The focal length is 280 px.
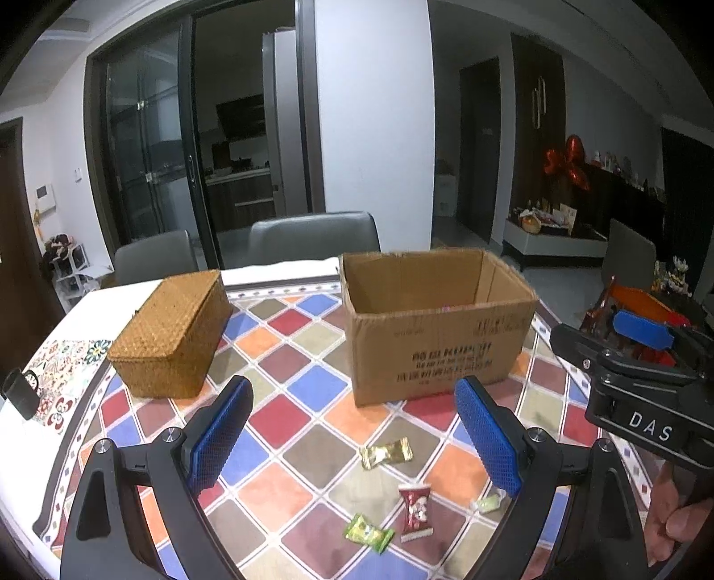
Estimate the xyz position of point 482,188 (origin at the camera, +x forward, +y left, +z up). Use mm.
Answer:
(2703, -1471, 1318)

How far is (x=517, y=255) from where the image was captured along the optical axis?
2227 millimetres

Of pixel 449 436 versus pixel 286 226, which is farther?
pixel 286 226

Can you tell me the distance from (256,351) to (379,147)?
3.953 feet

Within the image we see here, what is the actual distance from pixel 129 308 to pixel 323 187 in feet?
3.518

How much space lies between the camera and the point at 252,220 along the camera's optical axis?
320.3 centimetres

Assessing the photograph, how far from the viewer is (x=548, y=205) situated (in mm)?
2052

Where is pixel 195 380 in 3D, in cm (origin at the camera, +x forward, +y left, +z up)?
(35.8, 24.2, -11.8)

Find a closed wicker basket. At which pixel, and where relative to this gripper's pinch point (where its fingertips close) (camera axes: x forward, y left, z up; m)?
(171, 333), offset (0.212, 0.271, -0.009)

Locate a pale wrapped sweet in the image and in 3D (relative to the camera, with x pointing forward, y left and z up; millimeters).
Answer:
(489, 503), at (210, -146, -214)

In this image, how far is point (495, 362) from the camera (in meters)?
0.325

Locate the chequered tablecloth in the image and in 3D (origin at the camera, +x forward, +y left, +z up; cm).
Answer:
(313,384), at (38.4, 5.9, -11.7)

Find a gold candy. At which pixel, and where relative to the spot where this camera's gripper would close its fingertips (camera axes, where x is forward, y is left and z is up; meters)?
(385, 453), offset (0.150, -0.037, -0.136)

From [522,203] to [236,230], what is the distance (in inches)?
130.46

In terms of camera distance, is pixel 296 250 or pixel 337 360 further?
pixel 296 250

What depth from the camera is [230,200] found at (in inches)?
119.64

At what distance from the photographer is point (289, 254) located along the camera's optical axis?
74.7 centimetres

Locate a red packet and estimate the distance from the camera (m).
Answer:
(416, 513), 0.207 m

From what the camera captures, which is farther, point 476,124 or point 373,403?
point 476,124

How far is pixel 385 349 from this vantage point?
0.285m

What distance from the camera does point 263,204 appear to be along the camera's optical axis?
311.9 centimetres

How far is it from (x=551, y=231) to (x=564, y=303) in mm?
669

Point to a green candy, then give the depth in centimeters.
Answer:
[367,532], 19.9 centimeters
